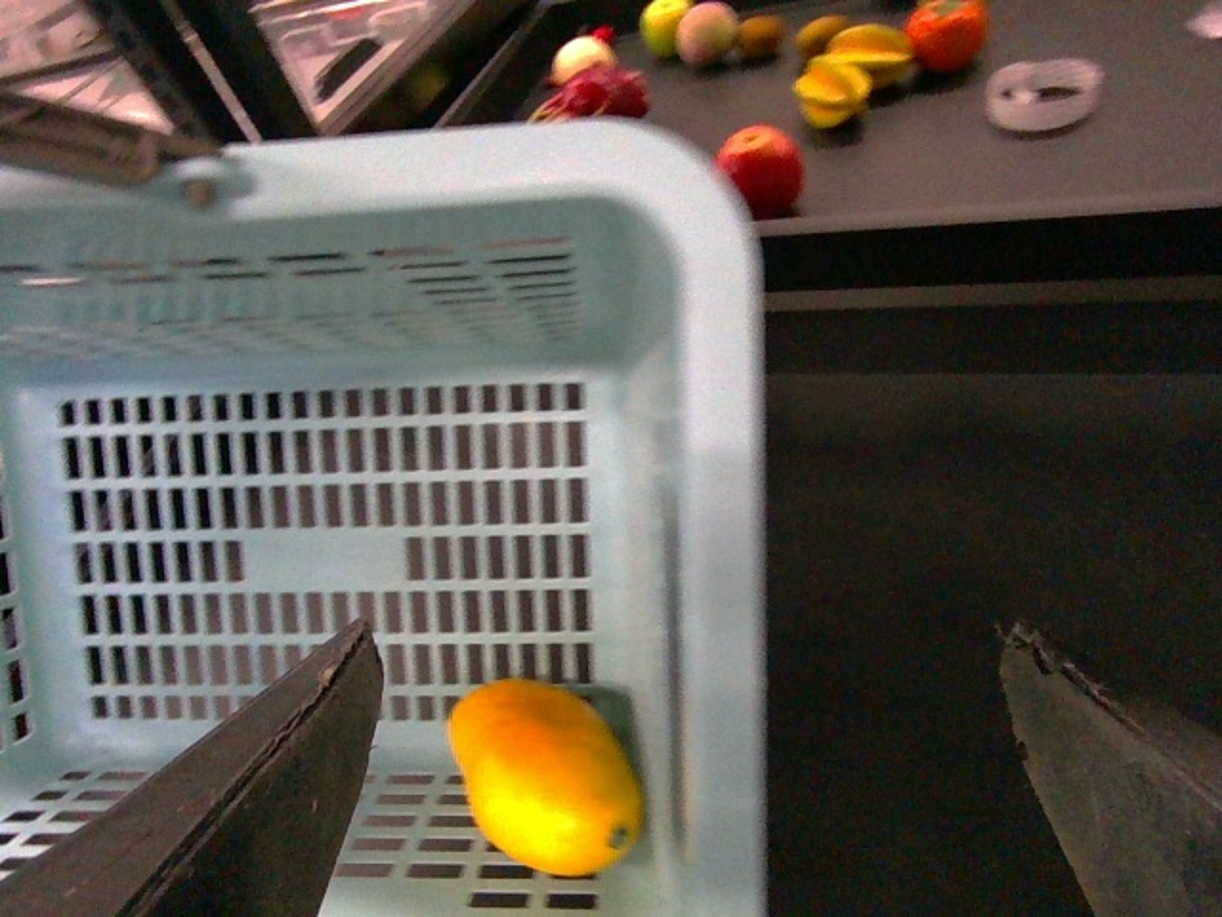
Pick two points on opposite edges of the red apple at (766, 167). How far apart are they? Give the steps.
Real size ≈ 9.2 cm
Edge pixels: (740, 131), (793, 205)
Size in the image = √((793 - 740)² + (205 - 131)²) = 91 px
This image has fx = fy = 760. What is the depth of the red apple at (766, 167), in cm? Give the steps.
Depth = focal length · real size / size in the image = 760 · 9.2 / 91 = 76.8 cm
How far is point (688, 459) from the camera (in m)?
0.181
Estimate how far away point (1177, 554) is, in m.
0.447
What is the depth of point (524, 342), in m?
0.356
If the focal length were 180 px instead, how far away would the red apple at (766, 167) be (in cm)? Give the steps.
Depth = focal length · real size / size in the image = 180 · 9.2 / 91 = 18.2 cm
